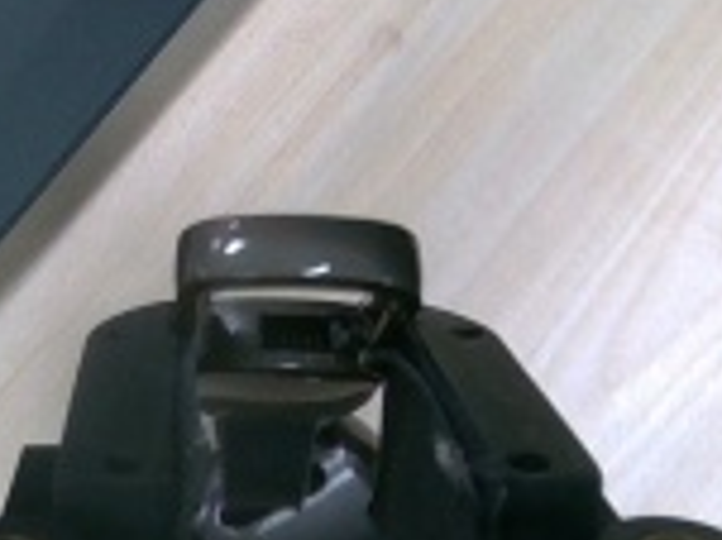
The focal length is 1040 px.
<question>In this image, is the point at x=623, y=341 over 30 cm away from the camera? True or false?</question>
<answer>false</answer>
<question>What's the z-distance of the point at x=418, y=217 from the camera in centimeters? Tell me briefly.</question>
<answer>The depth is 20.7 cm.</answer>
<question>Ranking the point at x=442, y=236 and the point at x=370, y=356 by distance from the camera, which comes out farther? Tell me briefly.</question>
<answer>I think the point at x=442, y=236.</answer>
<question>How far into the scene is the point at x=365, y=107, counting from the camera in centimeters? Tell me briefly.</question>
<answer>I'd say 20.2 cm.</answer>
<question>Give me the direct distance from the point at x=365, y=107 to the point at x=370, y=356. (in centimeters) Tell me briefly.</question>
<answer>Straight line: 11.0 cm.</answer>
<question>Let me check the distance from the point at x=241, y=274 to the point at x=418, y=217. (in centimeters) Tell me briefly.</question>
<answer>11.6 cm</answer>
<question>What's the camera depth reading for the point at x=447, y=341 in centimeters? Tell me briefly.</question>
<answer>Roughly 9.8 cm.</answer>
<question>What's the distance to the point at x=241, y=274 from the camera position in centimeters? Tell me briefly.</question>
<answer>It's roughly 9.3 cm from the lens.</answer>
